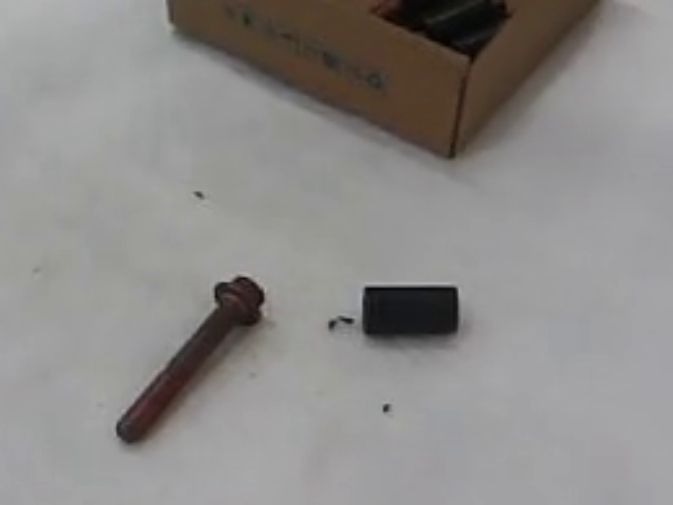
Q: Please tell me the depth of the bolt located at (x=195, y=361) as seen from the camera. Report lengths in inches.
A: 17.7 inches.
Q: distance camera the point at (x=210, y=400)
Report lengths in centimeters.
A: 44.8 centimeters from the camera.
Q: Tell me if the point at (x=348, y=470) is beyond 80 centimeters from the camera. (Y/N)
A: N
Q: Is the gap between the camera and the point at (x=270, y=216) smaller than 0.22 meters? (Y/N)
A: N
